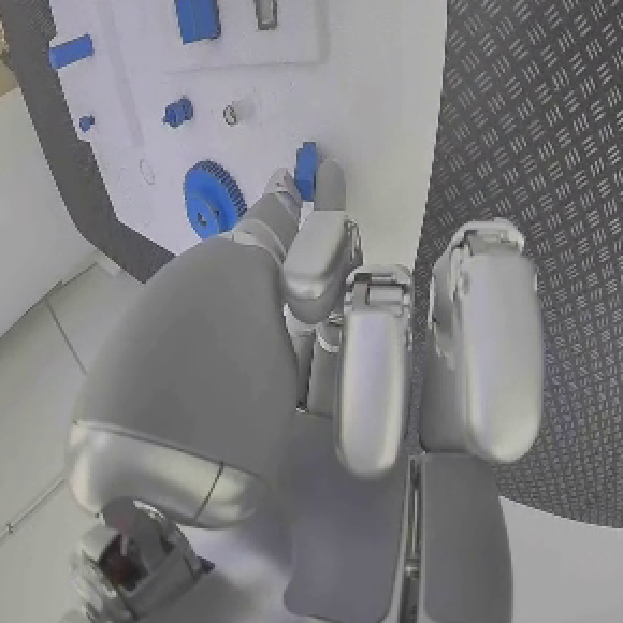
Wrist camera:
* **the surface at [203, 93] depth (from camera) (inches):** 6
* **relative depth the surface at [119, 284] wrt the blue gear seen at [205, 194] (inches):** 38
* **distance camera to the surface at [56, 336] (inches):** 36
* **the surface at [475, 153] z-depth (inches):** 4
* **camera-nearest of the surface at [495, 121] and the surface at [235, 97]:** surface at [495, 121]
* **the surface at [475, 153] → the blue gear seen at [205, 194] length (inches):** 6
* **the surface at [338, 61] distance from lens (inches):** 4
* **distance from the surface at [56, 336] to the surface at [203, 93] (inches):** 50
